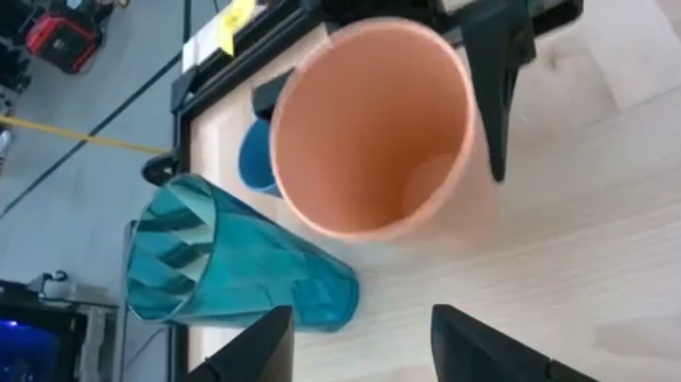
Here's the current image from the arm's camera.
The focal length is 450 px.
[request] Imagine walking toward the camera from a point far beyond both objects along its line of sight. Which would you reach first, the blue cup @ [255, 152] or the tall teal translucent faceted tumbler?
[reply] The blue cup.
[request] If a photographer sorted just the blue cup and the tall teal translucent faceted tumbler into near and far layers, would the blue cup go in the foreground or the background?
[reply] The background.
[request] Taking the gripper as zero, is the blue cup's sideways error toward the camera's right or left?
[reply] Left.
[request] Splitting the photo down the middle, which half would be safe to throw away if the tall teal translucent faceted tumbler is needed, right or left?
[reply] Right.
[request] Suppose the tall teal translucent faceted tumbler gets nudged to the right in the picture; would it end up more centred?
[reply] Yes.
